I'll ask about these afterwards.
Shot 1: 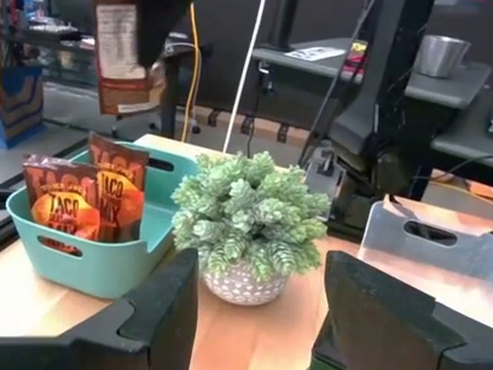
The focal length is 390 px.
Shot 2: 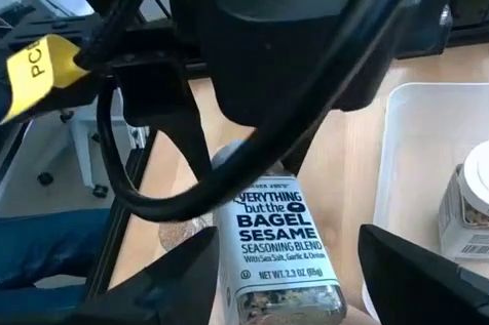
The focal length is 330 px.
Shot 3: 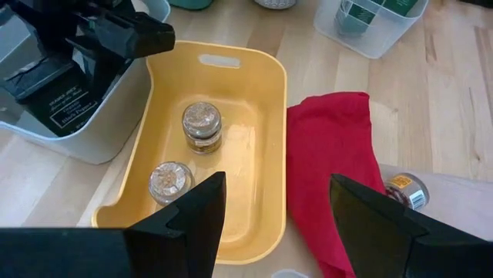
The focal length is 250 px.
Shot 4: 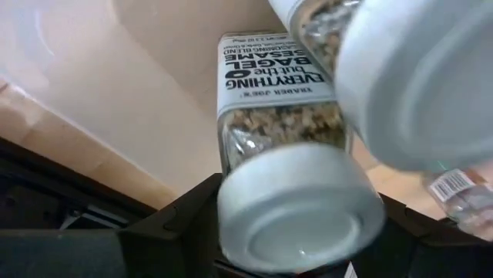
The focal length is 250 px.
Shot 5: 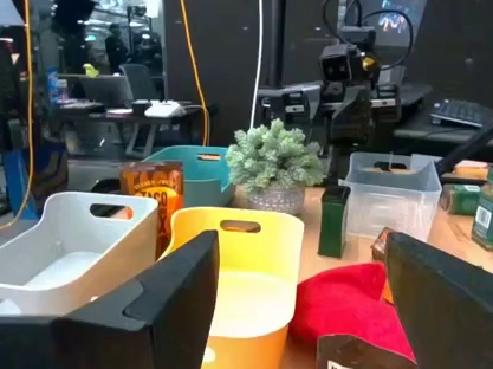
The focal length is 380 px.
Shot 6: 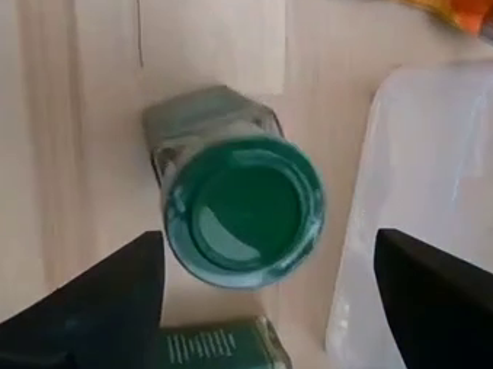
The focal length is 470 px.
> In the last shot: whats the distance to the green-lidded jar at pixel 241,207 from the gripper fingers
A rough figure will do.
Looks like 17 mm.
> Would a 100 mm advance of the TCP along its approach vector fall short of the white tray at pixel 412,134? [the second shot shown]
Yes.
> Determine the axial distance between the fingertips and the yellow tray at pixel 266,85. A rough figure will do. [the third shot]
193 mm or so.
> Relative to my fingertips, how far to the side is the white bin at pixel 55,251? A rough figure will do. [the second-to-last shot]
It comes to 255 mm to the left.
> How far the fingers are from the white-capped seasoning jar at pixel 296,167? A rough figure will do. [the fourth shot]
I estimate 52 mm.
